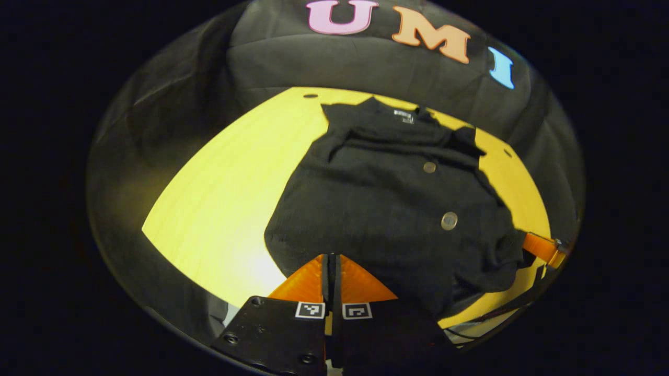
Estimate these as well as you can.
> What distance separates the surface at (x=325, y=281) from the black buttoned garment located at (x=387, y=209)? In centimetres, please. Use a full sentence.
The 3D distance between the surface at (x=325, y=281) and the black buttoned garment located at (x=387, y=209) comes to 14.7cm.
> Tell me which of the yellow table located at (x=225, y=198) and the surface at (x=214, y=237) sits nearer to the lens. Use a full sentence.
Weighing the yellow table located at (x=225, y=198) against the surface at (x=214, y=237) for camera distance, the nearer is the surface at (x=214, y=237).
> How far off is the surface at (x=370, y=134) from whoever took this picture? In centimetres, please. Use a full sentence.
The camera is separated from the surface at (x=370, y=134) by 29.4cm.
> In this image, is the surface at (x=461, y=257) over 35cm away from the camera?
No
> Assess if the black buttoned garment located at (x=387, y=209) is at a larger distance from the camera than the surface at (x=286, y=142).
No
> In this picture, how far from the camera is the surface at (x=325, y=281)? In centimetres, please. Use a full sentence.
Judging by eye, the surface at (x=325, y=281) is 9.4cm from the camera.
> Less than 9cm from the camera: is that where the surface at (x=459, y=246) is?
No
> How far is the surface at (x=280, y=227) from where the picture was taken? In centimetres, please. Use a full sentence.
The camera is separated from the surface at (x=280, y=227) by 19.1cm.
